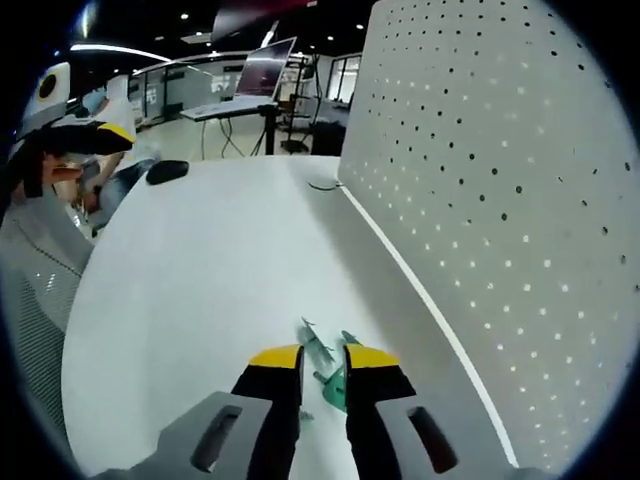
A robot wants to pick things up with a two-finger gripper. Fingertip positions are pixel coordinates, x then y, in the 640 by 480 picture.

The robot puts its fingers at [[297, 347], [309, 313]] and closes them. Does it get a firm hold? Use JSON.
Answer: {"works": true}

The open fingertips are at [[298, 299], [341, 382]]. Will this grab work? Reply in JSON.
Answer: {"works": false, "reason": "blocked"}

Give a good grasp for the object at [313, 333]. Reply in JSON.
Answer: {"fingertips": [[300, 359], [331, 318]]}

